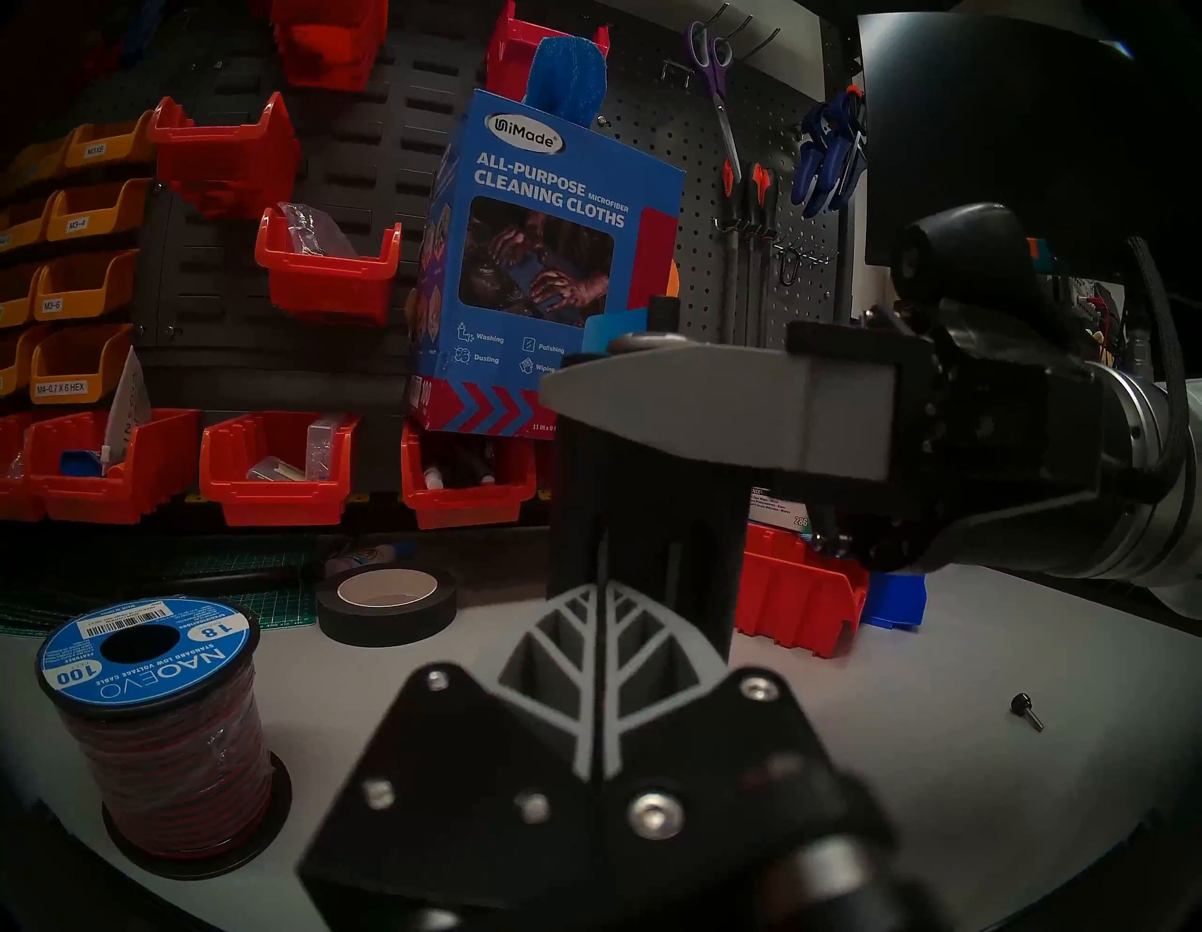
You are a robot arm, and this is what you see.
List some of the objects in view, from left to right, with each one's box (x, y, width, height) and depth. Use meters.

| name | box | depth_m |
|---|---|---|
| green cutting mat | [0, 535, 316, 103] | 0.360 |
| red plastic bin | [148, 92, 152, 127] | 0.287 |
| red plastic bin | [200, 412, 160, 114] | 0.307 |
| red plastic bin | [255, 208, 147, 118] | 0.321 |
| black tape roll | [316, 562, 141, 85] | 0.342 |
| red plastic bin | [401, 422, 136, 107] | 0.368 |
| blue cleaning cloths box | [410, 91, 274, 346] | 0.313 |
| red plastic bin | [485, 0, 125, 101] | 0.352 |
| purple scissors | [684, 21, 58, 165] | 0.477 |
| red plastic bin | [735, 524, 134, 134] | 0.351 |
| blue plastic bin | [860, 572, 66, 57] | 0.400 |

